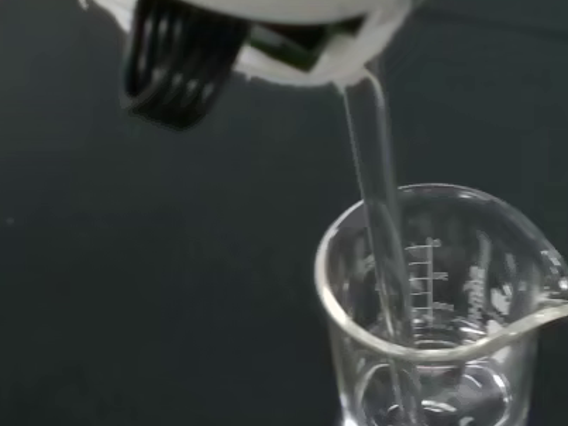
closer to viewer the spot at pixel (89, 75) vs the spot at pixel (481, 241) = spot at pixel (481, 241)
estimated depth of the spot at pixel (450, 336) (metres) = 0.32
the spot at pixel (288, 385) depth (metres) = 0.34
larger camera distance the spot at pixel (384, 260) or the spot at pixel (71, 281) = spot at pixel (71, 281)
measured depth of the spot at pixel (284, 381) (metres) = 0.34
